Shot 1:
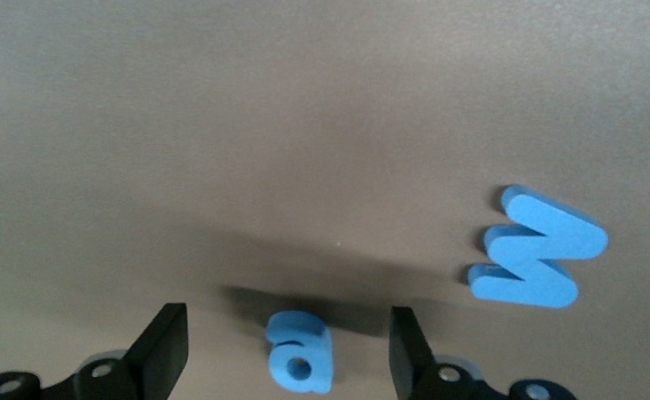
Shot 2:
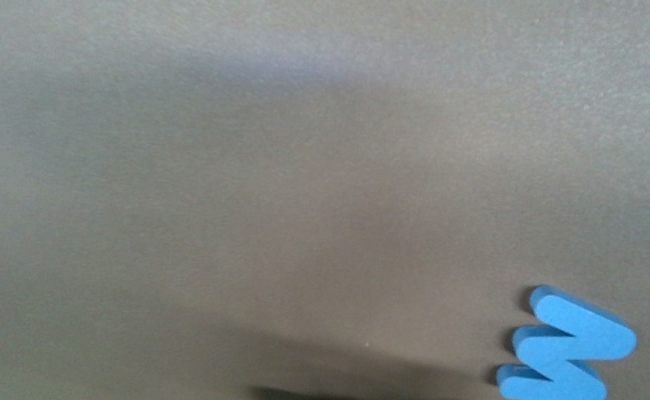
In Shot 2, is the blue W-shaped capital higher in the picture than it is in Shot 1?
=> no
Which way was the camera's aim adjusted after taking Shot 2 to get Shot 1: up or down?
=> down
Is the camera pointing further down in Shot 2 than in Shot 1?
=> no
